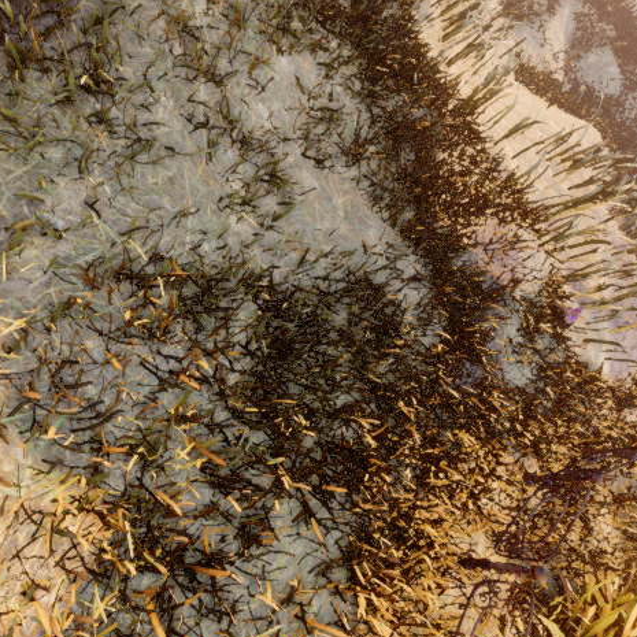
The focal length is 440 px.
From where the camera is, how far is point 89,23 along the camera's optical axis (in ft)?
11.7

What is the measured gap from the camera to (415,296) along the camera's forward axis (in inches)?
251

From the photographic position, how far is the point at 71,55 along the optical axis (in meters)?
3.54

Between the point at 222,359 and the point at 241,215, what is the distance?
1498 millimetres

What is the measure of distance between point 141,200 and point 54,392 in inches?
69.8

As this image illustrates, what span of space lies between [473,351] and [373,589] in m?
3.93

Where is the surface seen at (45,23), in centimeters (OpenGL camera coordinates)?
(-235, 254, -346)

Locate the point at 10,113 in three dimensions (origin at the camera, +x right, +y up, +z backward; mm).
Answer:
(-2286, 1525, -3012)

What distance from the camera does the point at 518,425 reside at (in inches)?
306

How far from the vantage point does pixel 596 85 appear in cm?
1661

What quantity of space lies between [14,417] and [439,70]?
8.90 meters

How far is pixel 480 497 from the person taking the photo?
6.69 metres

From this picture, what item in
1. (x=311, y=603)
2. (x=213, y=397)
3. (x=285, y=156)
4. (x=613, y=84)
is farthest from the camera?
(x=613, y=84)

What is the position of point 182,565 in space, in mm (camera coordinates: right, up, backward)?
(-914, -1627, -3021)

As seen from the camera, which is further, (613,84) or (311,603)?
(613,84)

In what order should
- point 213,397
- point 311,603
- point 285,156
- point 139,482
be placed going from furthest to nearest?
point 285,156 → point 311,603 → point 213,397 → point 139,482

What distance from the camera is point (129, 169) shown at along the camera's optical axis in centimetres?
372

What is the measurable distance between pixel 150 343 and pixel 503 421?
6.22 meters

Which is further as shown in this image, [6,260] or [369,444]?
[369,444]

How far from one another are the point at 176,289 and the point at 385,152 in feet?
15.0

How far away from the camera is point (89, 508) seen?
2.85m

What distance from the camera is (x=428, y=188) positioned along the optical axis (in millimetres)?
6856

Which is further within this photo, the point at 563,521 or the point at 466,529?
the point at 563,521
